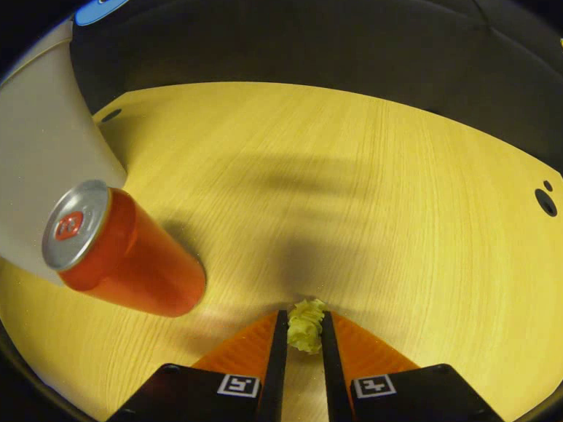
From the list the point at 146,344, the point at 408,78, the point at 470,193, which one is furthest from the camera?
the point at 408,78

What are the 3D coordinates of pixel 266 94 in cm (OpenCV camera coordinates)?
(-2.7, -21.7, 34.2)

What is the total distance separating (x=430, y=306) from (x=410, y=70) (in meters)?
0.343

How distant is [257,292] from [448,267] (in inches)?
6.55

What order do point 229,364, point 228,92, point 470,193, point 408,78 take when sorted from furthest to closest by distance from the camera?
point 228,92, point 408,78, point 470,193, point 229,364

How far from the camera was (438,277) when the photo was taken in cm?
15.9

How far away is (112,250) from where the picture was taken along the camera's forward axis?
0.081 m

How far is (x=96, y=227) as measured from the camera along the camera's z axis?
0.074m

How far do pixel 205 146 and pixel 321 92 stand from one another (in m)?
0.214

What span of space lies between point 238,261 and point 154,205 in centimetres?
12.6

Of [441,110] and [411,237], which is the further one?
[441,110]

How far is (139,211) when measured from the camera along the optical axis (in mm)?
103

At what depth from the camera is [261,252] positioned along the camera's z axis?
188 mm

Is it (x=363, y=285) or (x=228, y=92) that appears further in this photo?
(x=228, y=92)

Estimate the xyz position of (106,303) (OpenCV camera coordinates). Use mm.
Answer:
(-176, 100, 166)

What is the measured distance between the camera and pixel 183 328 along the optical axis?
153 millimetres

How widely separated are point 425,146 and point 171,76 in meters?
0.520

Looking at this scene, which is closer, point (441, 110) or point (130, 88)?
point (441, 110)

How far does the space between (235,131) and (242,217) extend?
0.150 meters

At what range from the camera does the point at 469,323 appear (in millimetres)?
129

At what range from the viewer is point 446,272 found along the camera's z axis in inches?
6.29

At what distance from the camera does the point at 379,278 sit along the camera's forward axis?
0.543ft

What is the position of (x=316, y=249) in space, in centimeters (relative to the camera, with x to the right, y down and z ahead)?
(2.8, 3.6, 18.6)
